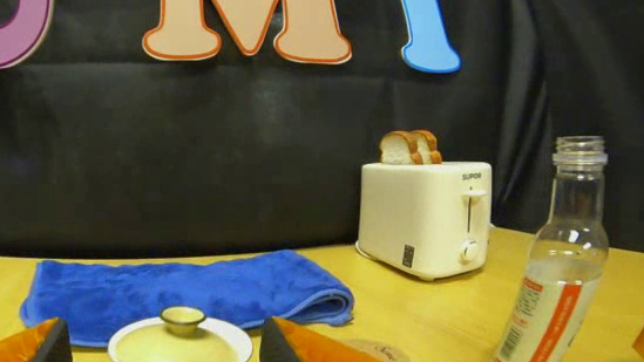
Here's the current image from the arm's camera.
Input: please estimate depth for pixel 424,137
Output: About 0.519 meters from the camera.
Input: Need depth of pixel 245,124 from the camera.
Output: 0.532 meters, roughly.
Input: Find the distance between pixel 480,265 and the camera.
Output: Around 0.470 meters.
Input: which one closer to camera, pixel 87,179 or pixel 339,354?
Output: That would be pixel 339,354.
